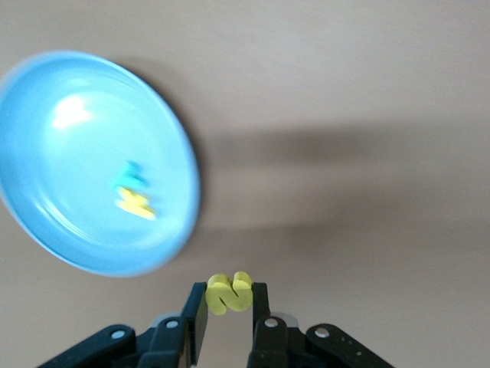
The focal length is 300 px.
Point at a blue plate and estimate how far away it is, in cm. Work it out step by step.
Location: (99, 175)
Endpoints: (99, 57), (99, 274)
Size in the image = 274 - 57 = 217 px
Real size ≈ 19.6 cm
Depth = focal length * real size / size in the image = 300 * 19.6 / 217 = 27.1 cm
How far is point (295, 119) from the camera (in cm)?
23.4
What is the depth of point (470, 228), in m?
0.234
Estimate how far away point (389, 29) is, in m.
0.204
